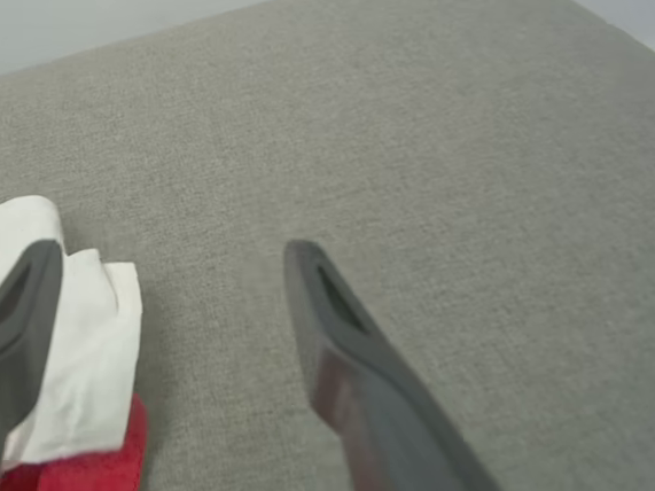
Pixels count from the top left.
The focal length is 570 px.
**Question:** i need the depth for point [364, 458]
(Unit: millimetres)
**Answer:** Maybe 79 mm.

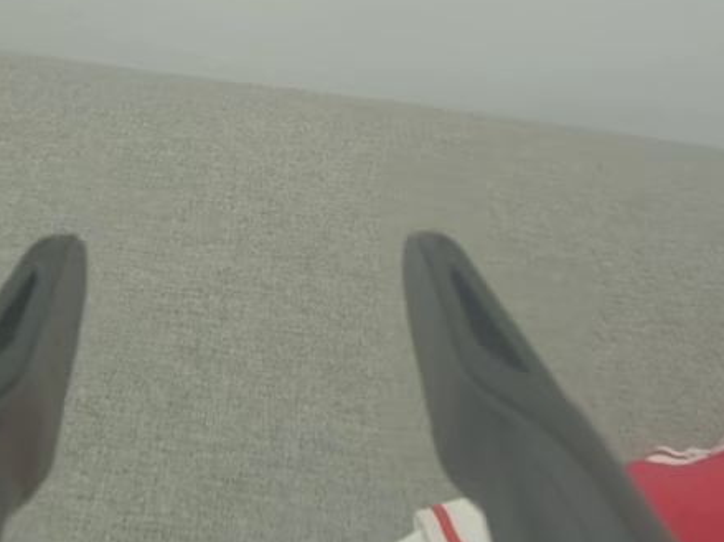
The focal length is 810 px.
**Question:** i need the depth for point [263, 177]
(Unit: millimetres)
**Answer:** Maybe 362 mm.

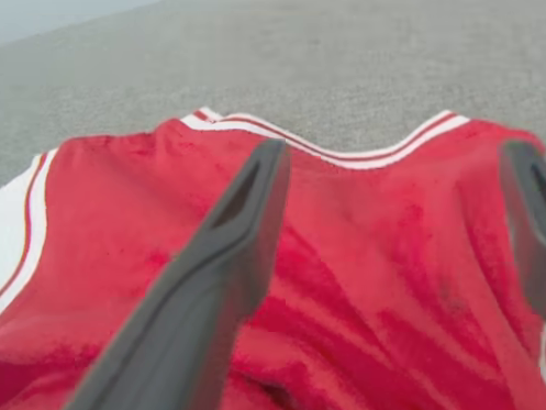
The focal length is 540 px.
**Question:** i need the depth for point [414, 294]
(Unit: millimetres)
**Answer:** Maybe 169 mm.

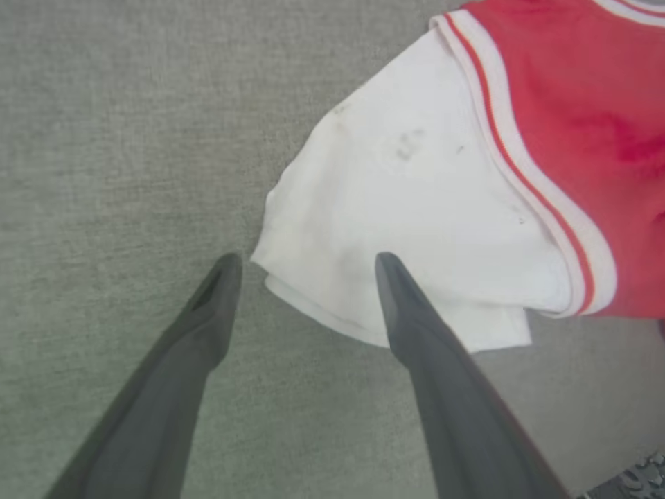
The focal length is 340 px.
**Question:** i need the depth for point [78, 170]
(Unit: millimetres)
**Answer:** Maybe 103 mm.

